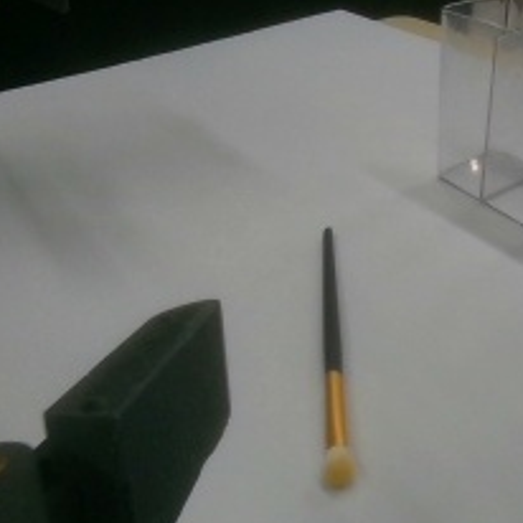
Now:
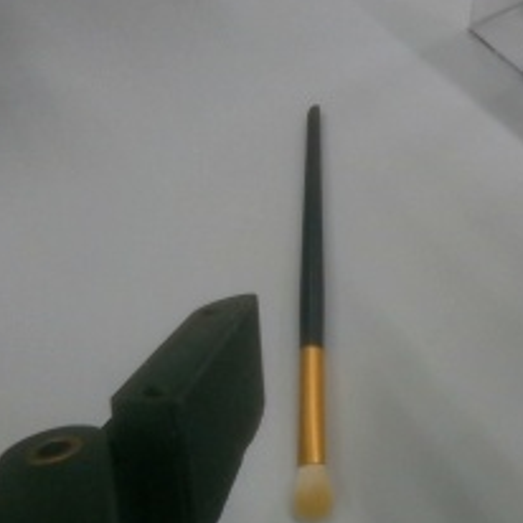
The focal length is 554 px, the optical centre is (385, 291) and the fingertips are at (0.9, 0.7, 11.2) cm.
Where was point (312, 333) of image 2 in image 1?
[334, 363]
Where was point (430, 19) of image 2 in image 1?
[410, 172]
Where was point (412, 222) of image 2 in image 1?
[406, 295]
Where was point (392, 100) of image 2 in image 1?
[384, 222]
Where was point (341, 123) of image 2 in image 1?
[347, 238]
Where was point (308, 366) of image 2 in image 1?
[331, 384]
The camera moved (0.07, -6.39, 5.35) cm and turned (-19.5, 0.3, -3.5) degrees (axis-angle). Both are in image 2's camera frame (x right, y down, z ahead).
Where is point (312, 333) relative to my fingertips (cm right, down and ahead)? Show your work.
Match in image 1: (334, 363)
Lens distortion: small
Without the rotation = (334, 363) rotated by (19.5, -0.3, 3.5) degrees = (332, 169)
Parallax in y = 169 - 333 = -164 px
Pixels from centre = 169 - 291 = -122 px
Depth = (focal length · move down - pixels from centre · move ahead) / parallax = (554 · (-6.39) - (-122) · 5.35) / (-164) = (-3540.06 - (-652.7)) / (-164) = -2887.36 / (-164) = 17.6 cm
Right of the camera = (x - centre x) · depth / focal length = (312 - 385) · 17.6 / 554 = -2.3 cm
Down from the camera = (y - centre y) · depth / focal length = (333 - 291) · 17.6 / 554 = 1.3 cm
From the fingertips = (right, down, depth) - fingertips = (-2.3, 1.3, 17.6) - (0.9, 0.7, 11.2) = (-3.2, 0.6, 6.4) cm
Would closing now pinch that exact spot? no
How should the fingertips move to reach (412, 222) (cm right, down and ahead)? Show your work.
Match in image 1: (406, 295)
Lens distortion: small
Without the rotation = (406, 295) rotated by (19.5, -0.3, 3.5) degrees = (410, 101)
Parallax in y = 101 - 222 = -121 px
Pixels from centre = 101 - 291 = -190 px
Depth = (focal length · move down - pixels from centre · move ahead) / parallax = (554 · (-6.39) - (-190) · 5.35) / (-121) = (-3540.06 - (-1016.5)) / (-121) = -2523.56 / (-121) = 20.9 cm
Right of the camera = (x - centre x) · depth / focal length = (412 - 385) · 20.9 / 554 = 1.0 cm
Down from the camera = (y - centre y) · depth / focal length = (222 - 291) · 20.9 / 554 = -2.6 cm
From the fingertips = (right, down, depth) - fingertips = (1.0, -2.6, 20.9) - (0.9, 0.7, 11.2) = (0.1, -3.3, 9.7) cm
Would closing now pinch that exact spot? no
